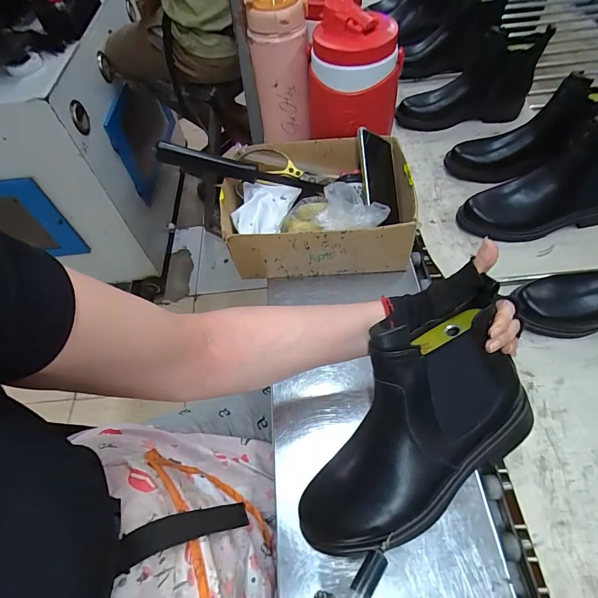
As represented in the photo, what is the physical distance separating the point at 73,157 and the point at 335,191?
33.20 inches

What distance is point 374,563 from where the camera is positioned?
308 millimetres

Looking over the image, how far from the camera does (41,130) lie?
0.94 meters

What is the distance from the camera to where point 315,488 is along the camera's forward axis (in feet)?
1.25

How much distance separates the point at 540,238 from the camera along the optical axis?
61.8 cm

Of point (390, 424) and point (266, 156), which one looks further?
point (266, 156)

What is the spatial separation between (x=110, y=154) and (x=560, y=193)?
3.992ft

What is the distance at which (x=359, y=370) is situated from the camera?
494mm

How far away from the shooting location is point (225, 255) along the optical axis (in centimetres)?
154.2

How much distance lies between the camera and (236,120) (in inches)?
51.13

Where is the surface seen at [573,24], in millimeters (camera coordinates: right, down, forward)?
(731, -731, 991)

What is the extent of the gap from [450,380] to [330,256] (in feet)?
0.85

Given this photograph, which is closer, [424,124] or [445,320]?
[445,320]

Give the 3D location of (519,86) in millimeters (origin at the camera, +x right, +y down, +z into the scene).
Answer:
(436, -418, 734)

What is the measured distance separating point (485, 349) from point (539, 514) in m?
0.23

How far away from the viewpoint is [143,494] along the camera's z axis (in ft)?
1.01

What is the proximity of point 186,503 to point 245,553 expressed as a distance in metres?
0.09

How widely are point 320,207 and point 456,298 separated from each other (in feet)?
0.87

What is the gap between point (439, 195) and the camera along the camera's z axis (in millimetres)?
691

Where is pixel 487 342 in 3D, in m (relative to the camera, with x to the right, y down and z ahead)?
(0.170, 0.039, 0.335)

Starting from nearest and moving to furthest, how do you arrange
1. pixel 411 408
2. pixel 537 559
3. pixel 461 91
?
pixel 411 408 < pixel 537 559 < pixel 461 91

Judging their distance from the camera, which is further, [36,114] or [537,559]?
[36,114]

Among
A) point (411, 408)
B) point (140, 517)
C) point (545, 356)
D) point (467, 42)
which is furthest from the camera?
point (467, 42)
